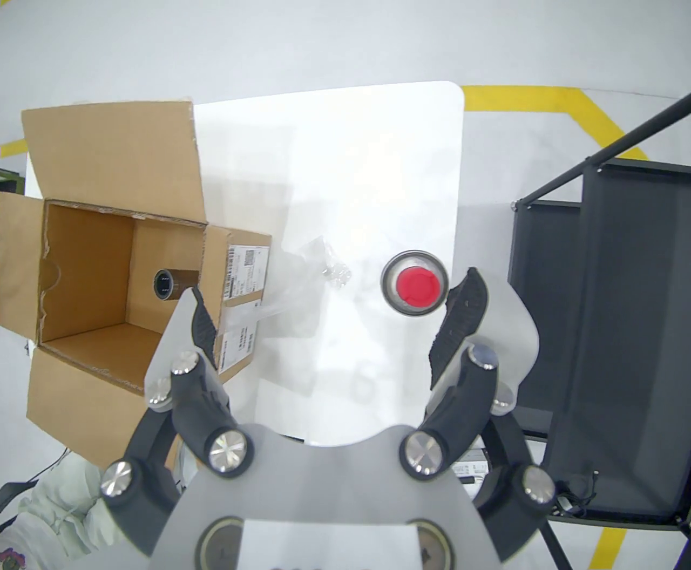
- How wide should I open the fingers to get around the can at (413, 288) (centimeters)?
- 6.0 centimeters
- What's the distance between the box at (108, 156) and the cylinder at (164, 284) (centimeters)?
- 19.9 centimeters
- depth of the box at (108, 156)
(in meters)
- 0.275 meters
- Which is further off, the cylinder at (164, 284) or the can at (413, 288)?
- The cylinder
